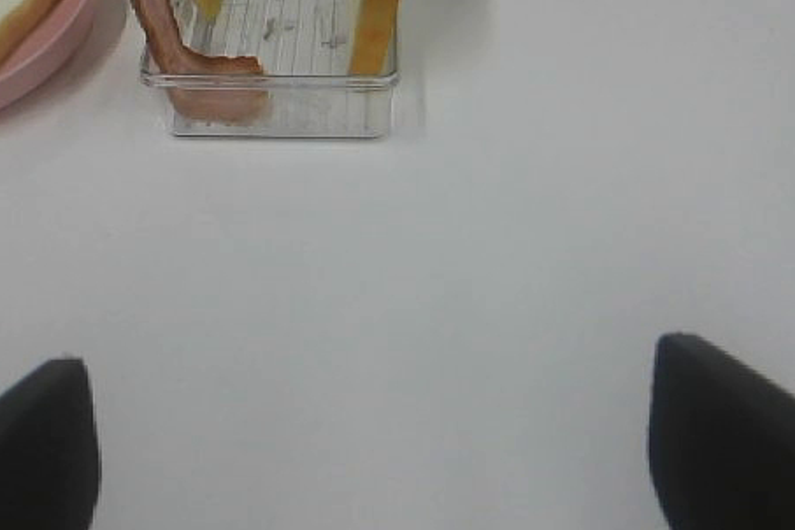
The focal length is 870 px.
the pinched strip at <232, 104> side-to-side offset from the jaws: 0.060 metres left
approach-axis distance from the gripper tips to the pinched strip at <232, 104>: 0.344 metres
